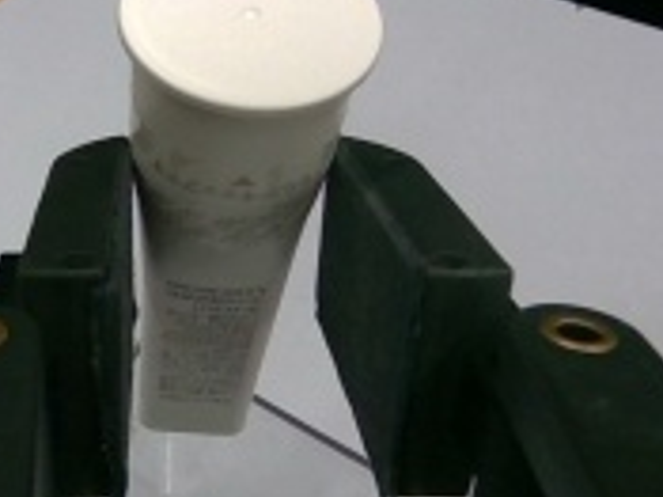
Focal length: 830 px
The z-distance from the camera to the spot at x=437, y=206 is 9.2 cm.
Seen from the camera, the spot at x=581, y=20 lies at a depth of 43.9 cm.
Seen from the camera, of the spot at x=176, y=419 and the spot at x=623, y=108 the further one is the spot at x=623, y=108.
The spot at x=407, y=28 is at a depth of 42.0 cm.
